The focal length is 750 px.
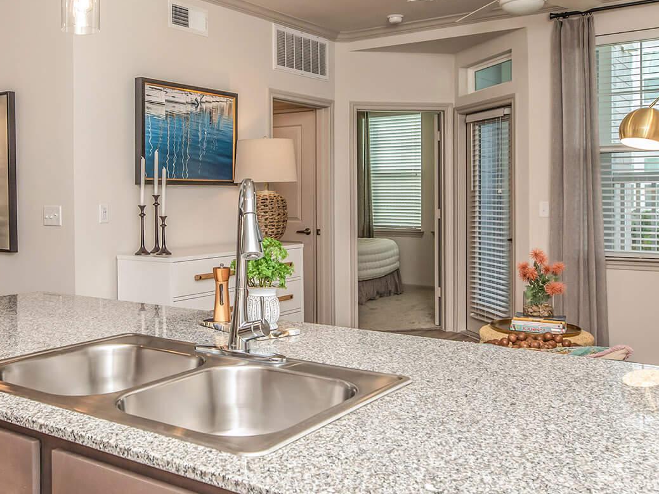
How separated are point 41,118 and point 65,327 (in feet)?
8.17

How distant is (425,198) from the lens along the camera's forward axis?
9.50 m

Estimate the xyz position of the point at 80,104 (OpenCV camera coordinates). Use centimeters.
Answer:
(-141, -80, 402)

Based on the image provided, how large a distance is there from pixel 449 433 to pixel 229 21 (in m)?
4.47

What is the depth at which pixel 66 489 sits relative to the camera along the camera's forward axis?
1.19m

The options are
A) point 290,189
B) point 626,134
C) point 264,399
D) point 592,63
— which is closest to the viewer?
point 264,399

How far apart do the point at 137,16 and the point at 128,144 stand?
2.59ft

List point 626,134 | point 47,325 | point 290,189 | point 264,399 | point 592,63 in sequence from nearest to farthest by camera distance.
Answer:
point 264,399
point 47,325
point 626,134
point 592,63
point 290,189

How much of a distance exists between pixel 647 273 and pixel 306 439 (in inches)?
189

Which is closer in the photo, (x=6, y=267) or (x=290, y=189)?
(x=6, y=267)

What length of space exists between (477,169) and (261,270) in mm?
4971

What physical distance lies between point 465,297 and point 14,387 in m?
5.78

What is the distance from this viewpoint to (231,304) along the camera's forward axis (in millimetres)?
2065

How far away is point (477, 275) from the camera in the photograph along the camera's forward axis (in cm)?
677

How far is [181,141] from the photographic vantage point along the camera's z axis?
4.69m

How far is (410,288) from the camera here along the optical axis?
983 cm

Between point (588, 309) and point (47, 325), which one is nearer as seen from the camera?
point (47, 325)

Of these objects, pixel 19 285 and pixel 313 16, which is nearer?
pixel 19 285

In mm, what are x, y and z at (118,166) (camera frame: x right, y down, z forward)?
(-1276, -486, 4341)

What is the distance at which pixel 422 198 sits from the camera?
373 inches

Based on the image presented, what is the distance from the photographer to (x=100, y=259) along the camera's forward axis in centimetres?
424

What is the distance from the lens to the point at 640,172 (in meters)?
5.42

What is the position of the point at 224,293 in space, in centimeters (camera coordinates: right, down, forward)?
(-28, 12, 194)
